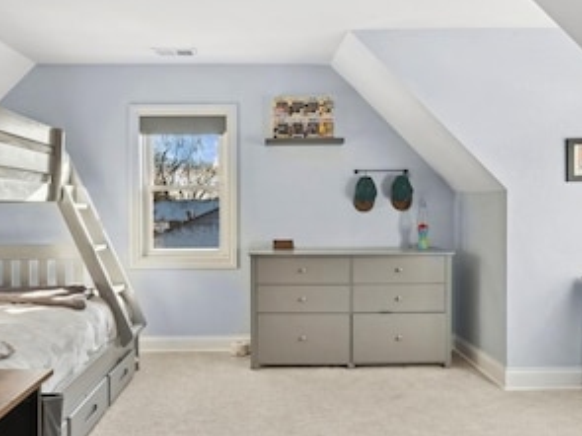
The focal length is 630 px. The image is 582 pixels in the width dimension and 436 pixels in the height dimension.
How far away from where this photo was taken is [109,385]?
143 inches

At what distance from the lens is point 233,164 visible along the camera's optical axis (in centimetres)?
503

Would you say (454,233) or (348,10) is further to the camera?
(454,233)

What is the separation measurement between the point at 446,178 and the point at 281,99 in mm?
1440

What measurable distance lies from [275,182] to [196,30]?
1480mm

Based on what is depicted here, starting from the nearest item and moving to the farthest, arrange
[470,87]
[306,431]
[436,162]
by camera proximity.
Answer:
[306,431] < [470,87] < [436,162]

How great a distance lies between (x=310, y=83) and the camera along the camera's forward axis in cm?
506

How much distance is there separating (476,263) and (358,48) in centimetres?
179

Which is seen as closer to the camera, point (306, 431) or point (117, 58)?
point (306, 431)

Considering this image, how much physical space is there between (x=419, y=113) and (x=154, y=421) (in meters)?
2.56

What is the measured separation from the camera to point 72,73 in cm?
493

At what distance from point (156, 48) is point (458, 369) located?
124 inches

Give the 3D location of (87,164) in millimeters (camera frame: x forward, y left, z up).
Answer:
(4934, 1612, 423)

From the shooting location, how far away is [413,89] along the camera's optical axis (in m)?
4.06

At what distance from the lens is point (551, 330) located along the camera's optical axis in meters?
4.20

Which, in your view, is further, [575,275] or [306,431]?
[575,275]

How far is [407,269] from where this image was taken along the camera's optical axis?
15.2 feet

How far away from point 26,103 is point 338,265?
108 inches

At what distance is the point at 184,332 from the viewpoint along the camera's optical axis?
5.03 meters

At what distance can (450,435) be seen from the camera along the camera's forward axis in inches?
131

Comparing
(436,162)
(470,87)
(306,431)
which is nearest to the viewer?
(306,431)

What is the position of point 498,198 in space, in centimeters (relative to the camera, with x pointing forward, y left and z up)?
(431, -138, 13)

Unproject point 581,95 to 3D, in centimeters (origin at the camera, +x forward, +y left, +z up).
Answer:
(417, -187, 79)
